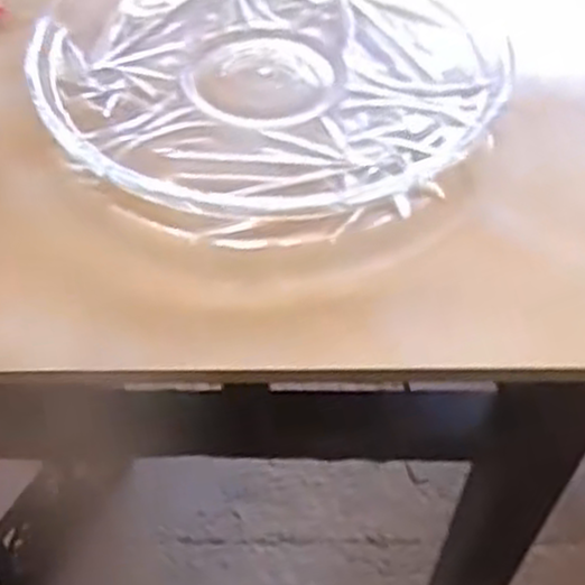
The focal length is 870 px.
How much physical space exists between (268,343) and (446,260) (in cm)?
11.3

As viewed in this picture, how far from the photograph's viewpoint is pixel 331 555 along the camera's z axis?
1107mm

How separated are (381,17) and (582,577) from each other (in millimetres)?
793

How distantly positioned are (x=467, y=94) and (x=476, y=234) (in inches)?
4.32

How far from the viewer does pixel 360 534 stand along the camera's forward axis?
1.132 m

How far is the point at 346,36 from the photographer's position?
62.9 cm

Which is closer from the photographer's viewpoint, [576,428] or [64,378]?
[64,378]

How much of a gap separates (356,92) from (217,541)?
0.706 m

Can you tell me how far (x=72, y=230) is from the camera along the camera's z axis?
488mm

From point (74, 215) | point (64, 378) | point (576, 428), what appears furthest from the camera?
point (576, 428)

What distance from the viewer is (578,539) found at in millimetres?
1155

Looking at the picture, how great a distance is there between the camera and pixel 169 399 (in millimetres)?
610

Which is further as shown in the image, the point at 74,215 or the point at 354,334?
the point at 74,215

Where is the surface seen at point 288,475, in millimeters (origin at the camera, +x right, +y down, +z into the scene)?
(-7, 246, 1173)

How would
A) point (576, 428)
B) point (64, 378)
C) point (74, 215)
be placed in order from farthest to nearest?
point (576, 428) > point (74, 215) > point (64, 378)

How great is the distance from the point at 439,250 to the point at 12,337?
0.234 metres

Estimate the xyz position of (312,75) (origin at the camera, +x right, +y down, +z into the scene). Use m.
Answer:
(0.010, -0.139, 0.586)

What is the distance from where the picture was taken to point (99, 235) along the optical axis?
0.486 metres

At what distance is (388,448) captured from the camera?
622 millimetres

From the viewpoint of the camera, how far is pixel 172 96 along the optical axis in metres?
0.555

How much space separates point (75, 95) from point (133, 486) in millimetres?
695

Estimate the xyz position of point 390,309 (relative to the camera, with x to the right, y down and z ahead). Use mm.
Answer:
(48, 10, 460)
